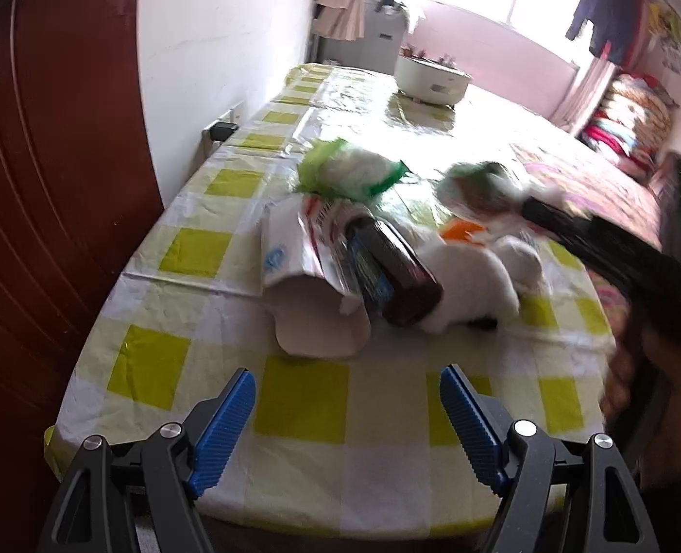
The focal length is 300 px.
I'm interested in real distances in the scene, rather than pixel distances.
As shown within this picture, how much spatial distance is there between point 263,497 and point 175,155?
651 mm

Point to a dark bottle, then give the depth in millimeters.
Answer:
(397, 272), 182 millimeters

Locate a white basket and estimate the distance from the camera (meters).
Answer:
(431, 83), 0.626 meters

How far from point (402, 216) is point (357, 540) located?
0.299 m

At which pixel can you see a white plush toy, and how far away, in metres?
(474,272), 0.212 metres

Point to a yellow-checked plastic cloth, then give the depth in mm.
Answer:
(309, 398), 177 mm

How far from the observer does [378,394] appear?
0.185 meters

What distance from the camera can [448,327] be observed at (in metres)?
0.229

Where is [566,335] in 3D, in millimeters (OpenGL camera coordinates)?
(239, -59, -246)

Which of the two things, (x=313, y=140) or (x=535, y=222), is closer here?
(x=535, y=222)

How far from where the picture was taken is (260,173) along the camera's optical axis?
0.328 m

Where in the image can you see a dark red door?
(32, 253)

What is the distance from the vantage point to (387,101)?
62.5cm

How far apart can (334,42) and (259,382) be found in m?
2.247

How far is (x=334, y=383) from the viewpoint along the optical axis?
0.186 m

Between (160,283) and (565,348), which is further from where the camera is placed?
(565,348)

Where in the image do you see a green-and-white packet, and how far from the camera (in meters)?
[353,170], 0.229 meters

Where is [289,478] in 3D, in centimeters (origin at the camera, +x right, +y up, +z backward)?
(-3.0, -11.6, -14.1)

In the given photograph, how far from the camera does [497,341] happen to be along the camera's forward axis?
227 millimetres

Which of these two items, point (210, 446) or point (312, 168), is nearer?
point (210, 446)

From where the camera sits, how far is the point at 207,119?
63.2 cm

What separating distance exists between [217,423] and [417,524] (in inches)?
5.65

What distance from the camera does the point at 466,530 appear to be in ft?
0.412
